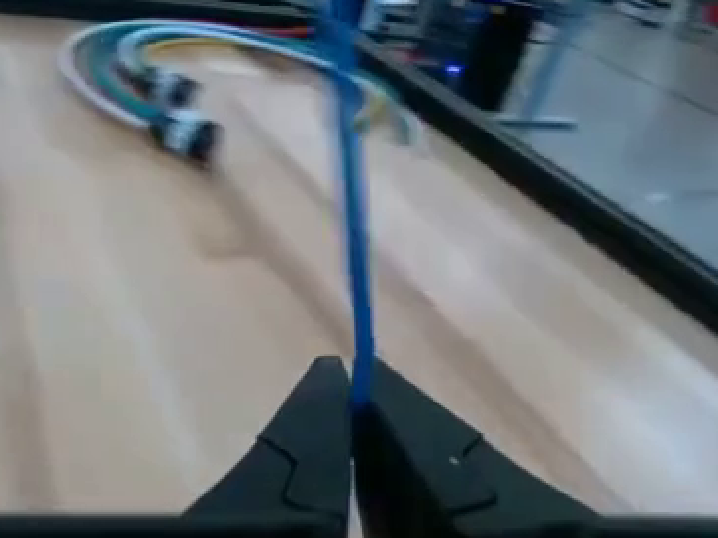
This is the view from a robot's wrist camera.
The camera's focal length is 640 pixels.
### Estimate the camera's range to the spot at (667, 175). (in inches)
124.1

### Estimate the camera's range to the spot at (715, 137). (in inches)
157.0

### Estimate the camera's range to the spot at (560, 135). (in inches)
127.9

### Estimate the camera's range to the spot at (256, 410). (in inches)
7.9

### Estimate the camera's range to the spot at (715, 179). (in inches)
130.9

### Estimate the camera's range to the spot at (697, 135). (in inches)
154.6

